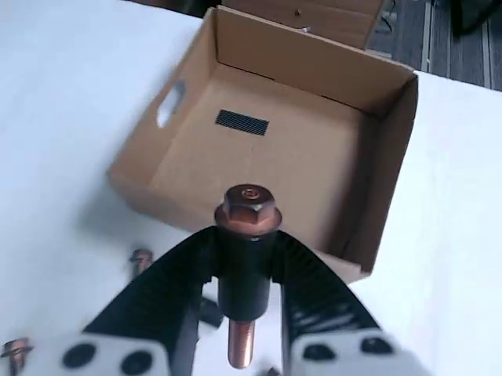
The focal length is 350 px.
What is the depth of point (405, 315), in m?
0.28
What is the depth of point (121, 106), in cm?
34.4
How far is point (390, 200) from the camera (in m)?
0.25
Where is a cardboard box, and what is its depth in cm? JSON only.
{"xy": [337, 105], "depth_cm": 35.3}
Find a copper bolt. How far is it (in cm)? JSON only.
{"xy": [241, 332], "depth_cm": 13.6}
